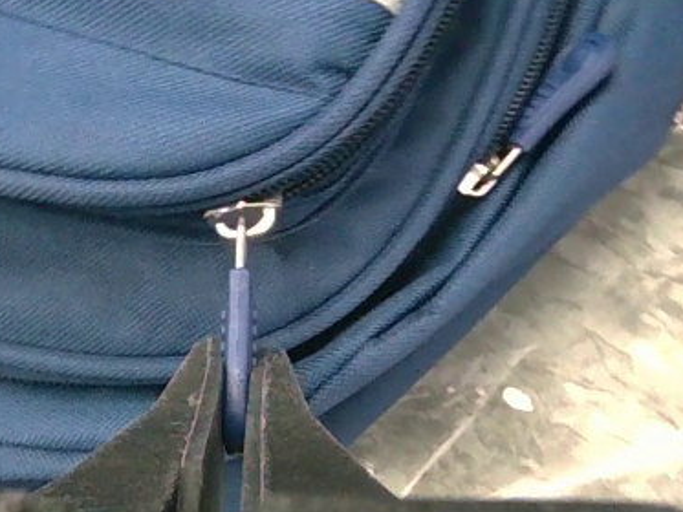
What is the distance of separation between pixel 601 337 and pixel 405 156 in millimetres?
106

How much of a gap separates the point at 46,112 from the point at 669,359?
0.600 feet

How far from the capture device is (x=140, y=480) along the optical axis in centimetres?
8.2

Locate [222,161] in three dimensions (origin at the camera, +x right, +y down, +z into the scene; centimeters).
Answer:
(-2.1, -1.6, 13.6)

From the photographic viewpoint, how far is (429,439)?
9.02 inches

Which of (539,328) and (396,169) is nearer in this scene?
(396,169)

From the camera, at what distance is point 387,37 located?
5.50 inches

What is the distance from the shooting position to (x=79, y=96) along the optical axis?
0.456 feet

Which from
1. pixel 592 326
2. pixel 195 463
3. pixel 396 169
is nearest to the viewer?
pixel 195 463

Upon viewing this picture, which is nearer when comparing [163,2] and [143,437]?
[143,437]

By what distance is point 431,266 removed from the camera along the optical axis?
0.175 m

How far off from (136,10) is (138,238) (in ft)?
0.144

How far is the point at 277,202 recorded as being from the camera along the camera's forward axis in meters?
0.143

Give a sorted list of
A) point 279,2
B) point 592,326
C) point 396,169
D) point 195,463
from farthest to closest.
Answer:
point 592,326 > point 396,169 > point 279,2 > point 195,463

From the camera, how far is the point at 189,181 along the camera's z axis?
0.443 feet

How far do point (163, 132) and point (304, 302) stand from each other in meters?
0.048

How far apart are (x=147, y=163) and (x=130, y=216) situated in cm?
2.1

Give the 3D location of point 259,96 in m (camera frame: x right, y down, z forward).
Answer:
(-0.015, -0.028, 0.139)

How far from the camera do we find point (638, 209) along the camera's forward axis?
246mm

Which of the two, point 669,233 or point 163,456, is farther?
point 669,233

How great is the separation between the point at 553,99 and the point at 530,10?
19 millimetres

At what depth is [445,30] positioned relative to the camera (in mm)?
147

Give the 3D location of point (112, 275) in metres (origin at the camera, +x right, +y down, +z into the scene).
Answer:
(-0.047, 0.004, 0.158)
